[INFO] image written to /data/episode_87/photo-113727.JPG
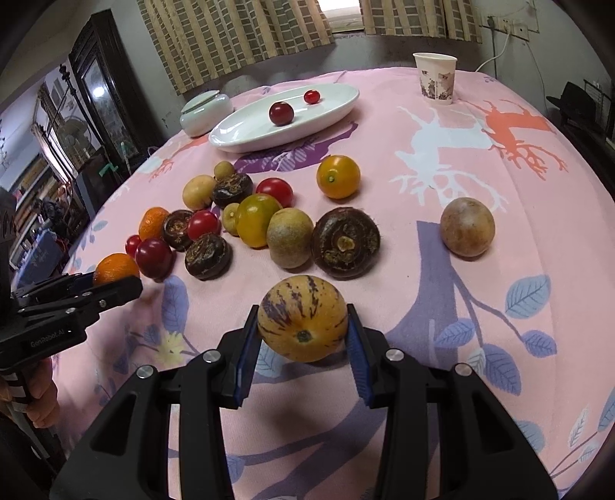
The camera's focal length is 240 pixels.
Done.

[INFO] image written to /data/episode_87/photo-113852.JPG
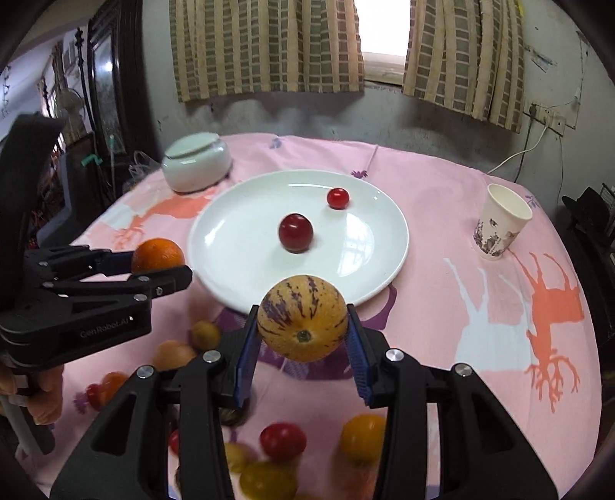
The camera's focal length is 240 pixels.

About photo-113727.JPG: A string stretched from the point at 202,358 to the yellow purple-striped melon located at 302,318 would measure 4.3 cm.
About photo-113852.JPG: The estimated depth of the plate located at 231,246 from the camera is 28.0 cm.
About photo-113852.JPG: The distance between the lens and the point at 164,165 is 36.7 cm.
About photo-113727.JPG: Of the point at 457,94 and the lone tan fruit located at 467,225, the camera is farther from the point at 457,94.
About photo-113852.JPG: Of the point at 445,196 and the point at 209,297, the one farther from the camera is the point at 445,196.
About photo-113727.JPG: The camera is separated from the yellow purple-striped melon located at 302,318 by 9.4 cm.
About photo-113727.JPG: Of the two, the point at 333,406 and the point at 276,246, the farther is the point at 276,246.
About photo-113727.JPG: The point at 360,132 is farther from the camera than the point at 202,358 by 19.4 cm.
